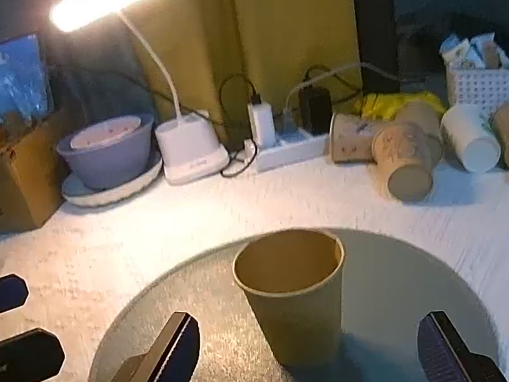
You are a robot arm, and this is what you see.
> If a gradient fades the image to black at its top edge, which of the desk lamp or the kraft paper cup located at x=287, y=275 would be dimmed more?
the desk lamp
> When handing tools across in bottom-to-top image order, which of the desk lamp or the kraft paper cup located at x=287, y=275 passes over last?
the desk lamp
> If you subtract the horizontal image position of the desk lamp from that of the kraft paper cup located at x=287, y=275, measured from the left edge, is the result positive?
yes
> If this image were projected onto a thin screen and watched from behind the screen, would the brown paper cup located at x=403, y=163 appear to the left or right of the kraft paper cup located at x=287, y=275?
left
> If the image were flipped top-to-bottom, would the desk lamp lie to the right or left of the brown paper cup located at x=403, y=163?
left
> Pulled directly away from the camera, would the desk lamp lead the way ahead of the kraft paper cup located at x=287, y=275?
yes
